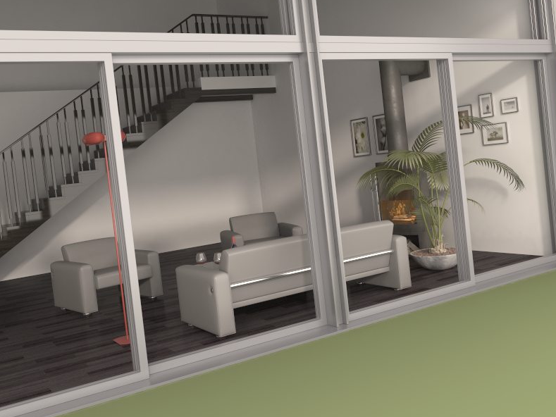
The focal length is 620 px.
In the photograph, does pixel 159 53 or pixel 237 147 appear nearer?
pixel 159 53

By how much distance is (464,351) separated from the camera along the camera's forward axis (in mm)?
4161

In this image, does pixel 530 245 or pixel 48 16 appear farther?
pixel 48 16

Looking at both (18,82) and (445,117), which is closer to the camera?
(445,117)

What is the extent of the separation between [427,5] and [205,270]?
195 inches

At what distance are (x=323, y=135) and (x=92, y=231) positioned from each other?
6.83m

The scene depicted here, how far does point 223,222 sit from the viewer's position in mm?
12021

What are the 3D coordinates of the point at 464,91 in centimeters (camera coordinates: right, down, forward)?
(233, -146, 772)

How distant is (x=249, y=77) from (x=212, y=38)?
267 inches

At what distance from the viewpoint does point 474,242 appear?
26.0ft

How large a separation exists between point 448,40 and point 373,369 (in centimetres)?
325

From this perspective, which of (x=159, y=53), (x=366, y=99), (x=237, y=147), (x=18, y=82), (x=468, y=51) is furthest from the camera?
(x=237, y=147)

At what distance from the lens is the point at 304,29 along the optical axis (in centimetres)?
485

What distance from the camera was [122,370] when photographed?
4.59 metres

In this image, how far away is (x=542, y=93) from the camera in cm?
664

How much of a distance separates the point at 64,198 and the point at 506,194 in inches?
249

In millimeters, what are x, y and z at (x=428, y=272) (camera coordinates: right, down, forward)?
(1650, 703, 6859)

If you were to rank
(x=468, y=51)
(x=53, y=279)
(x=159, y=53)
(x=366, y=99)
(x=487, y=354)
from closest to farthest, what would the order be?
(x=487, y=354) → (x=159, y=53) → (x=468, y=51) → (x=53, y=279) → (x=366, y=99)

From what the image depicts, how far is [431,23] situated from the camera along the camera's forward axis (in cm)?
803

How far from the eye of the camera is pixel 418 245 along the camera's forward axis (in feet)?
27.4

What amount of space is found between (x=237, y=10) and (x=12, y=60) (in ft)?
29.8

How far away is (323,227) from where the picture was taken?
4988 mm

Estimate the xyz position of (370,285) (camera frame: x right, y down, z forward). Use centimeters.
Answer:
(96, 80, 654)
